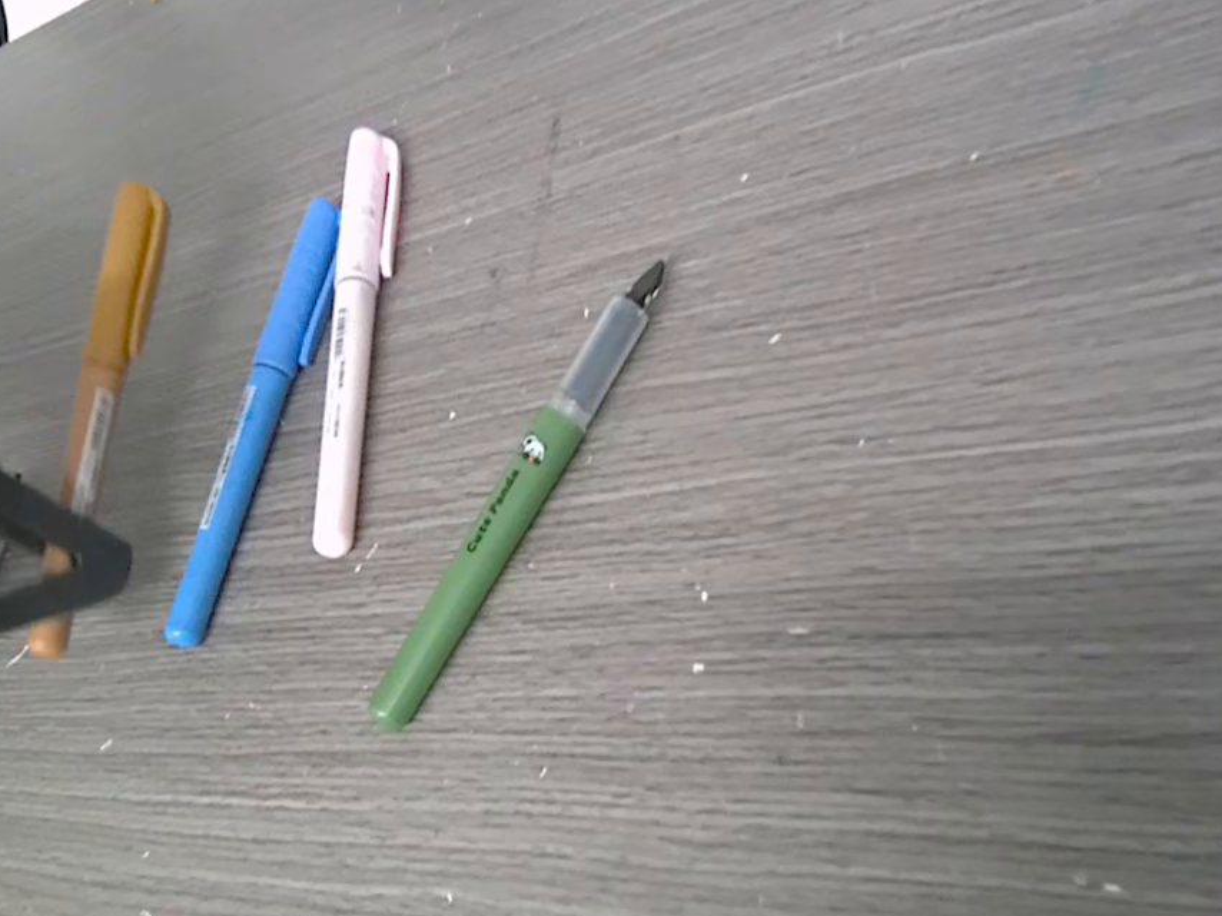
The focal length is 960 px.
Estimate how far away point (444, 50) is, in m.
0.34
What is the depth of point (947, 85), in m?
0.22
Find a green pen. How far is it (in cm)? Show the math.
Location: (550, 445)
Edge pixels: (385, 727), (655, 262)
Size in pixels = sqrt((655 - 385)^2 + (727 - 262)^2) = 538 px
Real size: about 12.4 cm
Distance = focal length * real size / size in pixels = 960 * 12.4 / 538 = 22.1 cm
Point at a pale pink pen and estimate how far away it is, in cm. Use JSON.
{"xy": [368, 231], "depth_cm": 29.9}
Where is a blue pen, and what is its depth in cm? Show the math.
Location: (292, 332)
Edge pixels: (179, 646), (337, 208)
Size in pixels = sqrt((337 - 179)^2 + (646 - 208)^2) = 466 px
Real size: about 13.7 cm
Distance = focal length * real size / size in pixels = 960 * 13.7 / 466 = 28.2 cm
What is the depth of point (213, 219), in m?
0.37
